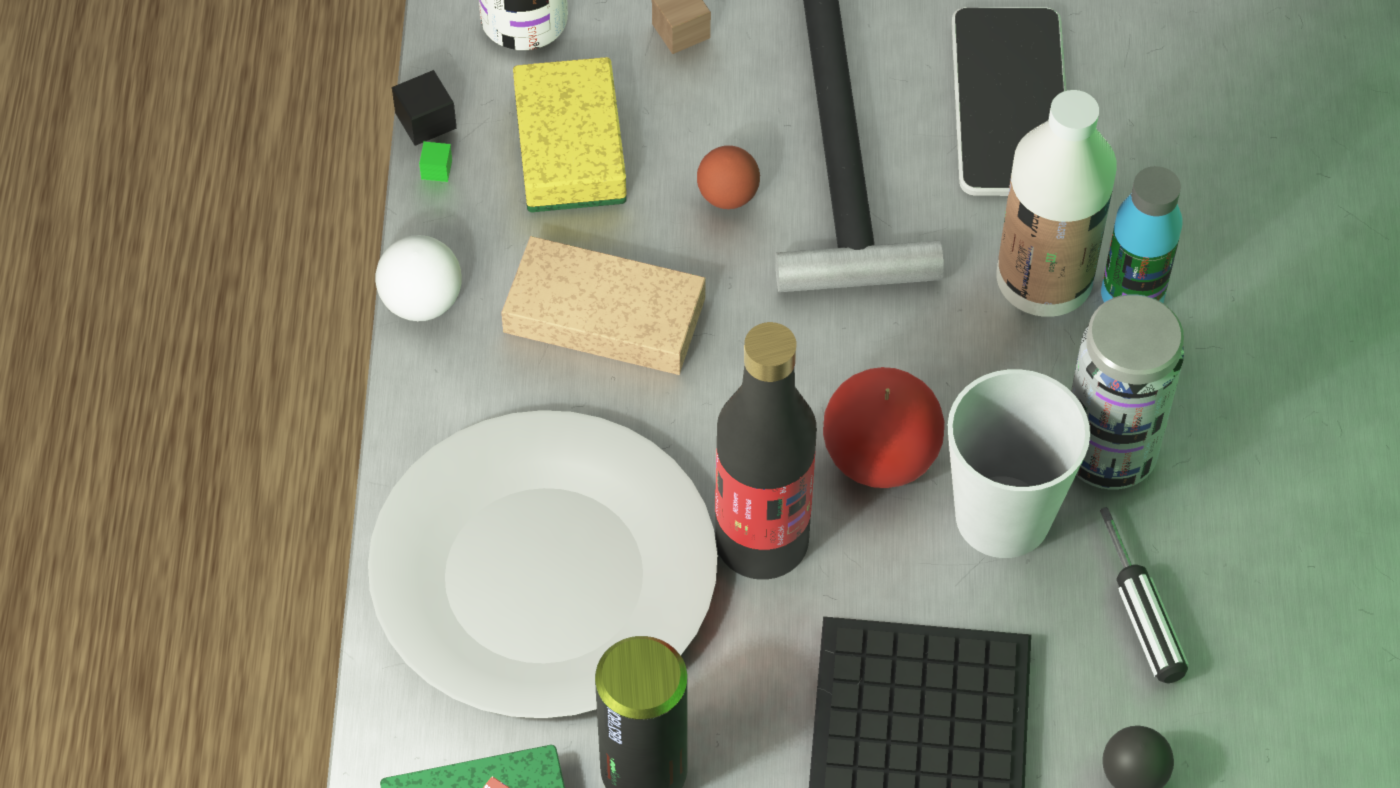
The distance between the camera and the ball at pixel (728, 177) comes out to 204 cm.
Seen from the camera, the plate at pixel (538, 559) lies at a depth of 192 cm.
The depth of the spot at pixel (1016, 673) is 187 cm.
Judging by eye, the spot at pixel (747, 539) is 188 cm from the camera.
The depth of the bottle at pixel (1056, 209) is 192 cm.
